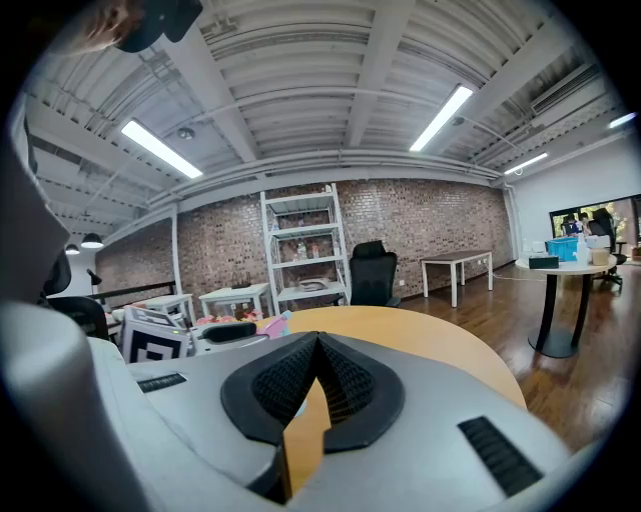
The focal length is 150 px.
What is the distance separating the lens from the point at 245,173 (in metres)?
2.011

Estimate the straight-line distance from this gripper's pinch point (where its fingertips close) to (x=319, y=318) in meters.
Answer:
0.824

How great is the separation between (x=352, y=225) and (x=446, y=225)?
6.498ft

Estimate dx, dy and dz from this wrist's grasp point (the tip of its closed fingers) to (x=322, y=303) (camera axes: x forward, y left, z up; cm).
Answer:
(230.1, -1.4, -75.2)

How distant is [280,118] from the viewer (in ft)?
5.143

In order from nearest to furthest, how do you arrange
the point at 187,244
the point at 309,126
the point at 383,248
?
the point at 383,248
the point at 309,126
the point at 187,244

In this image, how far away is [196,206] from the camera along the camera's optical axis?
7.708 ft

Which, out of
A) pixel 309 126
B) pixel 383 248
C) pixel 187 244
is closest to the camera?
pixel 383 248

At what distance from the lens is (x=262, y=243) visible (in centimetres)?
240.4

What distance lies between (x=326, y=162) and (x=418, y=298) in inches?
112.36

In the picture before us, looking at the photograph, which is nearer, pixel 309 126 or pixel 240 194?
pixel 309 126

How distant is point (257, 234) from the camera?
2.403m

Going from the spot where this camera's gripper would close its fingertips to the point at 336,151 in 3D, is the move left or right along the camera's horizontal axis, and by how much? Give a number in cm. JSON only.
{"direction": "right", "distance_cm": 21.9}

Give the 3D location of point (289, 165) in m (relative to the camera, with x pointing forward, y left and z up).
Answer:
(2.090, 0.482, 1.362)

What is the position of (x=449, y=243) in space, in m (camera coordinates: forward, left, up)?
(2.498, -2.551, 0.221)

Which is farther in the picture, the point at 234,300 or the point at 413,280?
the point at 413,280

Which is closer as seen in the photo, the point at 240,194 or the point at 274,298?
the point at 274,298

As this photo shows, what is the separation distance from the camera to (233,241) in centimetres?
238.7

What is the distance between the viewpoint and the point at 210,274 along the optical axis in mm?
2366

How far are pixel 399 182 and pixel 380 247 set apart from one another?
1882 millimetres

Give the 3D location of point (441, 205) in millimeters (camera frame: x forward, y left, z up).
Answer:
(2493, -2397, 985)

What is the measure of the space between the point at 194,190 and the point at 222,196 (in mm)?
506

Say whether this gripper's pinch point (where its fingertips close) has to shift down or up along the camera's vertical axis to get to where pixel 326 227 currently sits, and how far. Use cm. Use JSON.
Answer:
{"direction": "up", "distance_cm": 40.5}

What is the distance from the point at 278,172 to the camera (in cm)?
240.5

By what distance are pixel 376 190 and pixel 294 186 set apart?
1424 mm

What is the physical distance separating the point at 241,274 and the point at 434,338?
2.629 m

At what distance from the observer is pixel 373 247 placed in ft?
4.808
